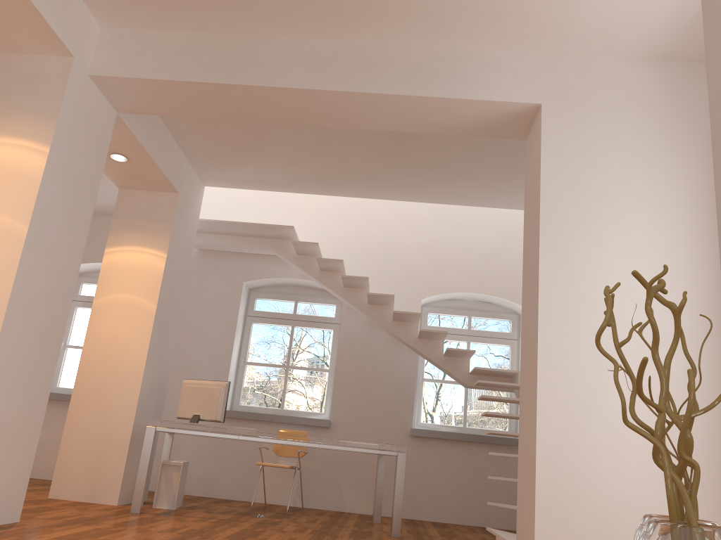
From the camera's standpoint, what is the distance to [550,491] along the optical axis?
347 centimetres

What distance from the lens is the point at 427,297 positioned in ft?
25.9

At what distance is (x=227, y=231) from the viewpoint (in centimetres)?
739

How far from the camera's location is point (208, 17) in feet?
14.1

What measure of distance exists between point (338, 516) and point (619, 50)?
5.12 m

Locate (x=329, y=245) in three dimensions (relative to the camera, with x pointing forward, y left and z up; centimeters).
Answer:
(815, 40, 33)

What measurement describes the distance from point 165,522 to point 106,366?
68.8 inches

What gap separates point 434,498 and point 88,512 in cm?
385

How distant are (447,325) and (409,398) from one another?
2.59 m

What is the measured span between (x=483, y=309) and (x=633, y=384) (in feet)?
22.1

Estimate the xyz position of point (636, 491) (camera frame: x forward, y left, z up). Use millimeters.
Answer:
(3453, -1528, -1229)

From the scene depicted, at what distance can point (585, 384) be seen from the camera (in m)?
3.63

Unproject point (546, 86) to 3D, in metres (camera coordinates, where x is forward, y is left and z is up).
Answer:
(4.22, -1.26, 1.24)

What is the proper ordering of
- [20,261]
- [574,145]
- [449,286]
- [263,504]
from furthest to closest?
[449,286]
[263,504]
[574,145]
[20,261]

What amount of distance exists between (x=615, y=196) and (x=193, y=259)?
566cm

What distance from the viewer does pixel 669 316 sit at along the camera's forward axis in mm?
3734

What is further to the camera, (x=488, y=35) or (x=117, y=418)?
(x=117, y=418)

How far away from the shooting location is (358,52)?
4363mm

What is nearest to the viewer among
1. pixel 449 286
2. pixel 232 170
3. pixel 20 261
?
pixel 20 261

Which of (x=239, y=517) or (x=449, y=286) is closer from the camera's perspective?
(x=239, y=517)

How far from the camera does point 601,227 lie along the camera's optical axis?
3.91 metres

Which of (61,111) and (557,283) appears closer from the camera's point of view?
(557,283)

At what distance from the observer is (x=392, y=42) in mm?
4351
